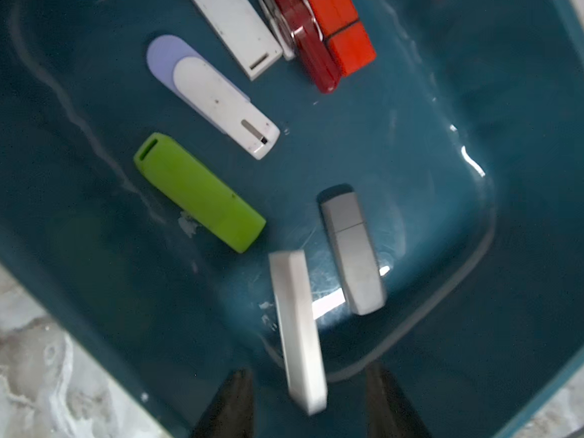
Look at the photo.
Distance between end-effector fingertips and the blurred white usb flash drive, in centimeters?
About 2.9 cm.
